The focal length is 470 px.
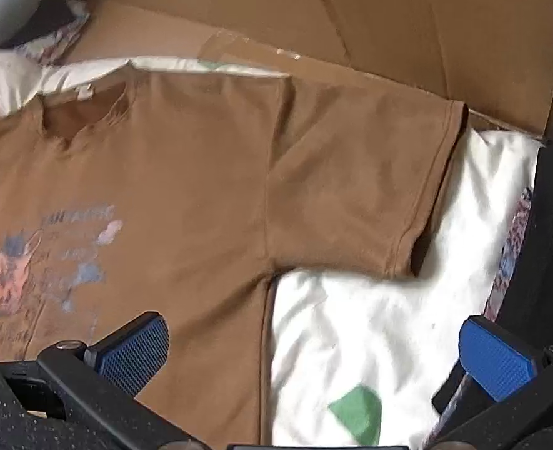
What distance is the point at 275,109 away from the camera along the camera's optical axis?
483 mm

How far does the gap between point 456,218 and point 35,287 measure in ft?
1.496

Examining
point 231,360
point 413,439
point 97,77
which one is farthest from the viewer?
point 97,77

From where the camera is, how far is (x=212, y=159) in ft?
1.590

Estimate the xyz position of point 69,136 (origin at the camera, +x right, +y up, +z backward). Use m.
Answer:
(-0.275, 0.113, -0.564)

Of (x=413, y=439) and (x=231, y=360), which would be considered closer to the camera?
(x=413, y=439)

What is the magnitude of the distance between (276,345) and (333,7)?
1.037 feet

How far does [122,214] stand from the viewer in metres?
0.490

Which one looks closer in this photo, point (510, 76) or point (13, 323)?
point (510, 76)

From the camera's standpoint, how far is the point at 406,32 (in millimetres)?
380

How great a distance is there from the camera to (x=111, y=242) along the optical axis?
0.480 m

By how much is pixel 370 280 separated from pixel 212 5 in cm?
41.5

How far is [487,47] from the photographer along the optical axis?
1.081 ft

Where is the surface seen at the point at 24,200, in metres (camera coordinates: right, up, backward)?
(-0.334, 0.029, -0.549)

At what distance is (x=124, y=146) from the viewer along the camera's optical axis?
0.528 metres

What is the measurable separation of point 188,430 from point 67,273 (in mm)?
223

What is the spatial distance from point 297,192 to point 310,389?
0.181 meters

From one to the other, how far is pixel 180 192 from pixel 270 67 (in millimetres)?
191

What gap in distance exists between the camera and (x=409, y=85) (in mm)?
466

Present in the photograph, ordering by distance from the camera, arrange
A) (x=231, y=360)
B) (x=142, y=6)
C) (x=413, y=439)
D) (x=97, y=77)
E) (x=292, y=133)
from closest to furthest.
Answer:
(x=413, y=439) → (x=231, y=360) → (x=292, y=133) → (x=97, y=77) → (x=142, y=6)

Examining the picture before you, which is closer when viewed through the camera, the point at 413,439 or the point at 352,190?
the point at 413,439

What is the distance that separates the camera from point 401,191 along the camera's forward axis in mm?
405

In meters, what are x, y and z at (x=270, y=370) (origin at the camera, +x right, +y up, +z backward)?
(-0.006, -0.123, -0.384)
